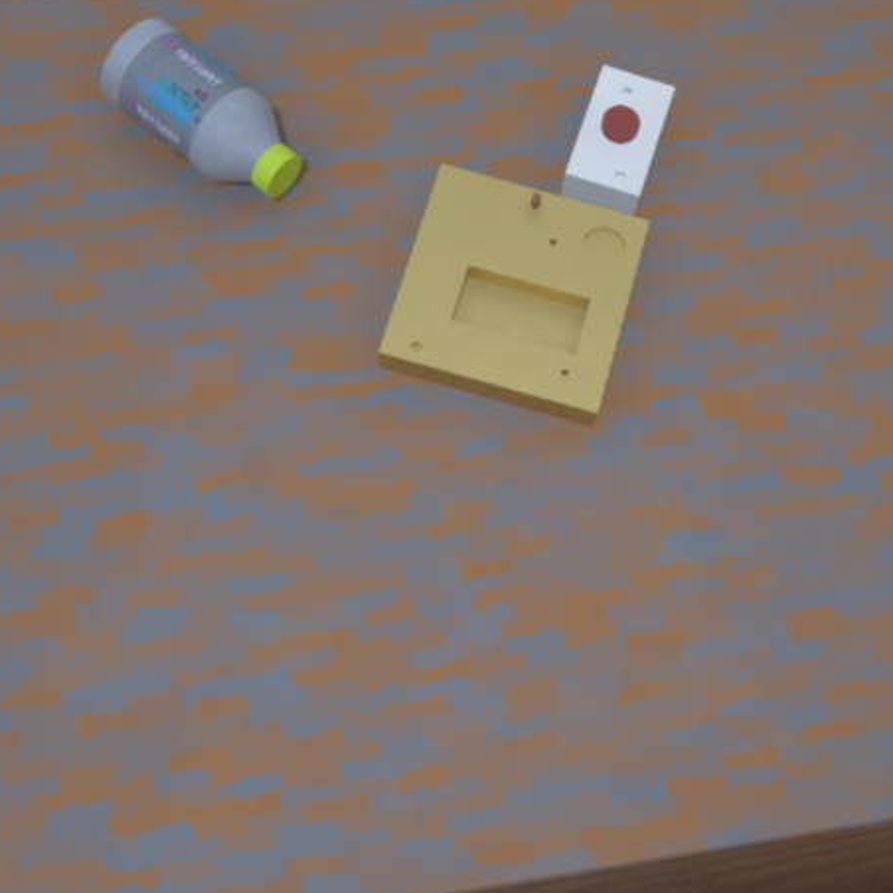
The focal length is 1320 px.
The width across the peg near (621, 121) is 2.4 cm.
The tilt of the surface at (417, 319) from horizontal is 0°.
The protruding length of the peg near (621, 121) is 0.6 cm.
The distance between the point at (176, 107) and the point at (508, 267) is 21.6 cm.
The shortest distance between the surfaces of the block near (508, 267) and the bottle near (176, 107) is 8.0 cm.
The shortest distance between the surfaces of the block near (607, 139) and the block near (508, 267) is 1.2 cm.
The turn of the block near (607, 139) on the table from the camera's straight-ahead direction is 16°.
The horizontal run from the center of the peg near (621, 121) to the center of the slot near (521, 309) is 13.7 cm.
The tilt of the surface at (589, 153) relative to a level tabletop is 0°.
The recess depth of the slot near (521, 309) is 1.6 cm.
